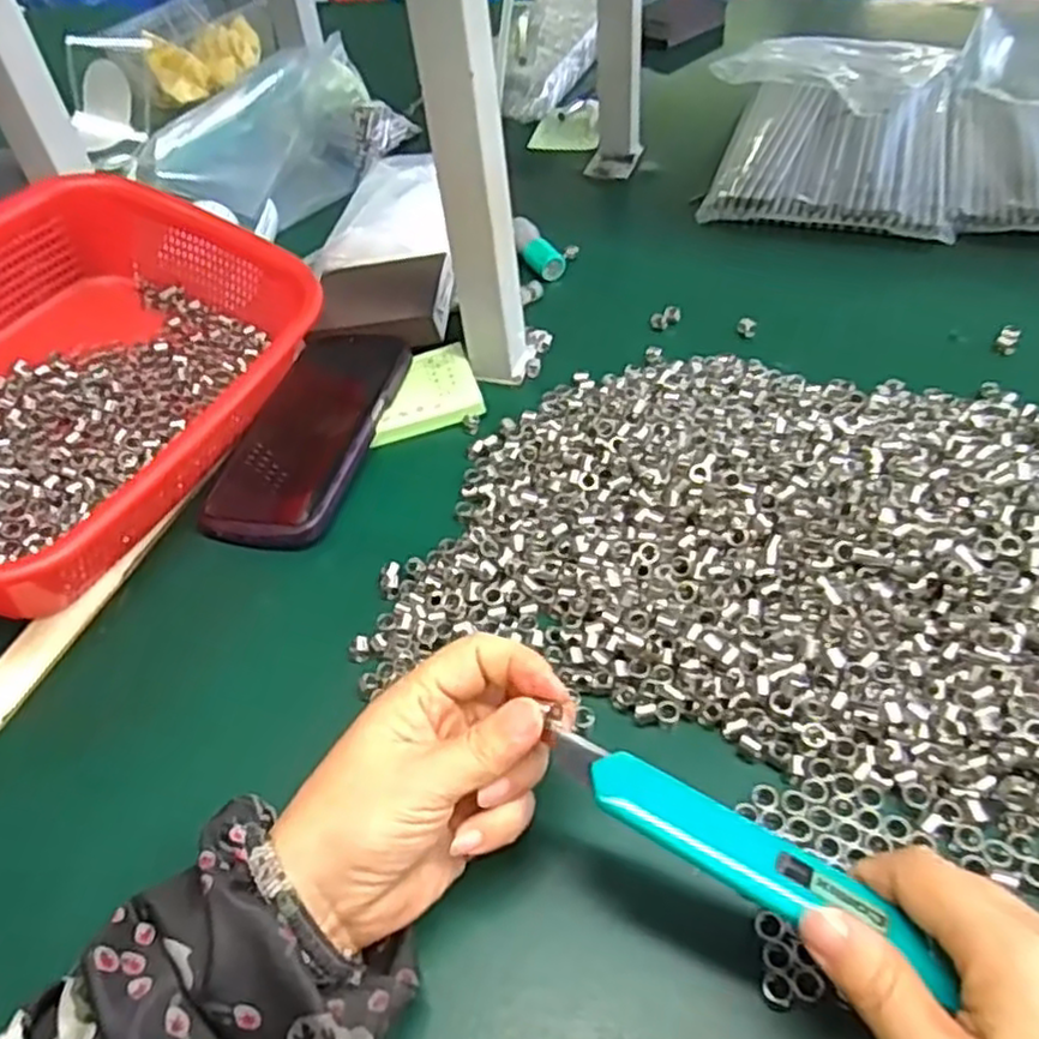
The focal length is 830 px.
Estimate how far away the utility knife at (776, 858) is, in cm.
26.0
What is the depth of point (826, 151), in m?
0.71
